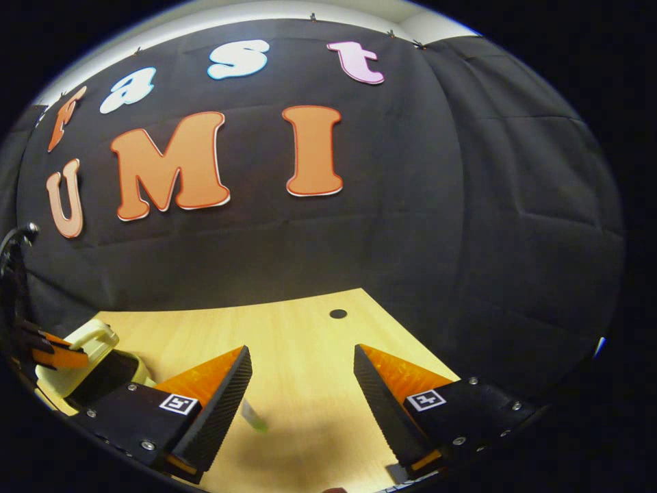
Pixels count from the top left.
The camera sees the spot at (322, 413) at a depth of 28.9 centimeters.
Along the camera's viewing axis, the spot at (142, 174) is 41.4 centimeters out.
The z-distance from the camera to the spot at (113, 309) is 50.8 centimeters.
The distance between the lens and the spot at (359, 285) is 81.3 centimeters.
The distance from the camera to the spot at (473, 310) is 67.1 centimeters.
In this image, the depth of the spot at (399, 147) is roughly 65.3 centimeters.
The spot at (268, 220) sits 60.6 centimeters from the camera.
